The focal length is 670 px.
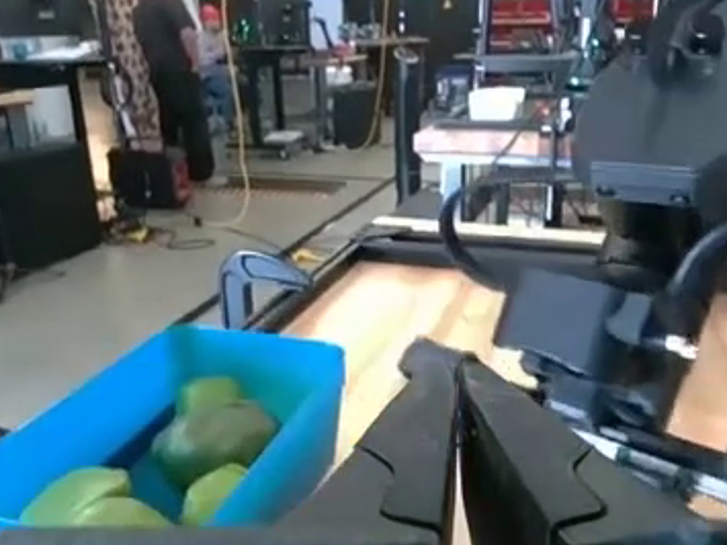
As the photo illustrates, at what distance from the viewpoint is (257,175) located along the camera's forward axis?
524.5 cm

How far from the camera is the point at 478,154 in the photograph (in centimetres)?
171.6

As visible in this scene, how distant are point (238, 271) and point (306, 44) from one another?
4.905 metres

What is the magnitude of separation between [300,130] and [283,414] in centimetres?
533.4

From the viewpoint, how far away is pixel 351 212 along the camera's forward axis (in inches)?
168.25

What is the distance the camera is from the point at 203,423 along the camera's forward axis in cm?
35.3

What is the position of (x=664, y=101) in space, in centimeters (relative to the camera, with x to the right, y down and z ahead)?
(11.1, -6.3, 23.9)

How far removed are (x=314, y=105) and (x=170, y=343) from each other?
526.5 centimetres

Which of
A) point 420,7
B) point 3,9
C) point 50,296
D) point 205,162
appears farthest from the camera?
point 420,7

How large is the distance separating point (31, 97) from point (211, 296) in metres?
1.581

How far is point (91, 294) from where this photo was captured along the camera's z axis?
317.2 centimetres

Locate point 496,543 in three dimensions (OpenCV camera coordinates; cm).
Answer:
(1.6, 3.2, 7.7)

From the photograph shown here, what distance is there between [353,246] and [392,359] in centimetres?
24.5

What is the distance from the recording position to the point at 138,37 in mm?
4267

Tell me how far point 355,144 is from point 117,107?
207.3cm

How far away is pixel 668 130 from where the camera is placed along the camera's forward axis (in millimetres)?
232

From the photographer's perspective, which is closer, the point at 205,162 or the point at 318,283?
the point at 318,283

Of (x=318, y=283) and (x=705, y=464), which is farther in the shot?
(x=318, y=283)

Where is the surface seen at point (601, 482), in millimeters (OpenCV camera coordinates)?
(24, 21, 64)

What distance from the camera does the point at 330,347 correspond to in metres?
0.395

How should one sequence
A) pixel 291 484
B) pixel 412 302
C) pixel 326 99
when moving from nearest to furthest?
pixel 291 484
pixel 412 302
pixel 326 99

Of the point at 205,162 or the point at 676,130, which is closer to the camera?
the point at 676,130

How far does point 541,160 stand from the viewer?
167.2 centimetres
